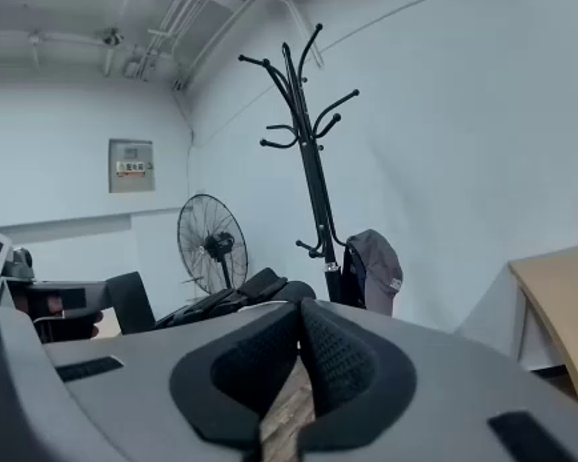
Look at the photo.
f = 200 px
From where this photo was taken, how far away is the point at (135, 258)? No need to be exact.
1.9 m.
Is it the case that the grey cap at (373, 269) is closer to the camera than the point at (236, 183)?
Yes
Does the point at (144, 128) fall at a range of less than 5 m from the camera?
Yes
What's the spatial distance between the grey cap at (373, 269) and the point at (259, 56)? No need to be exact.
Just about 2.0 m.
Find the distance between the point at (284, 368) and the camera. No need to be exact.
Around 0.1 m.
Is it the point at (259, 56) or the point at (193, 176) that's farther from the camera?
The point at (193, 176), by depth.
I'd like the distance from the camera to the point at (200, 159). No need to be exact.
Maybe 2.3 m.
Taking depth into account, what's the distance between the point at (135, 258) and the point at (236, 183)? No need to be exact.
1.4 m or so.
